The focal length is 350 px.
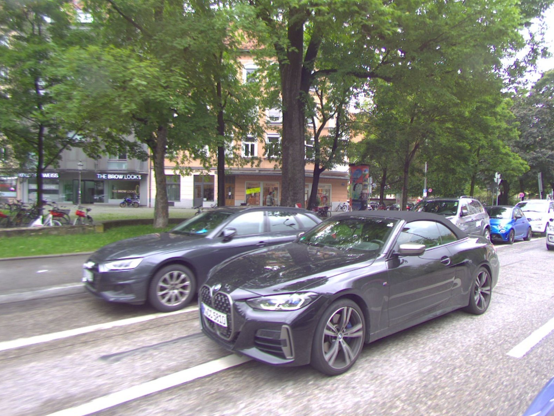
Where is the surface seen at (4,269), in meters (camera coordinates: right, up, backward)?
(-5.03, -1.09, -6.56)

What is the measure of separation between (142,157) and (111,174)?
2147 cm

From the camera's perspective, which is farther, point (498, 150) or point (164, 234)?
point (498, 150)

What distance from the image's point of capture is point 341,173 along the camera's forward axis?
37.5 meters

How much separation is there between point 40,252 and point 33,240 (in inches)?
90.3

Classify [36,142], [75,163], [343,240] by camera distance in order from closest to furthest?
[343,240] → [36,142] → [75,163]

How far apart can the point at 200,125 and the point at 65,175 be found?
104 feet

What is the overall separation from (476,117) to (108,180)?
33.5 m

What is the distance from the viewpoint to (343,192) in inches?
1514

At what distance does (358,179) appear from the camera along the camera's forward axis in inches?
980

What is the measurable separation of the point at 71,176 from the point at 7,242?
30873mm

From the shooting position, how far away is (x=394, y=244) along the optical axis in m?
4.56

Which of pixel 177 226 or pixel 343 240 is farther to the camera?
pixel 177 226

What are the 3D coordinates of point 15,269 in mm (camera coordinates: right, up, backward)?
(-4858, -1098, -6605)

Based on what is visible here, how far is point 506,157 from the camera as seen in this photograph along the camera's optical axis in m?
23.9

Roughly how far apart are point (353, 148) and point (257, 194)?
15.1 m

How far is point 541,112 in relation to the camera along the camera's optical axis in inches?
1350

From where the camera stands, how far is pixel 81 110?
878 centimetres

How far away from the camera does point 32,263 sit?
7.17 metres

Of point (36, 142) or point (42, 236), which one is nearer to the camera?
point (42, 236)

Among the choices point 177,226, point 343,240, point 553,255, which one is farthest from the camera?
point 553,255

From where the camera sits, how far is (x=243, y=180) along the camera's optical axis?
35.3m

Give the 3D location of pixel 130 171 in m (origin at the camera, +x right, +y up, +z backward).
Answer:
(-14.47, 3.49, -34.68)
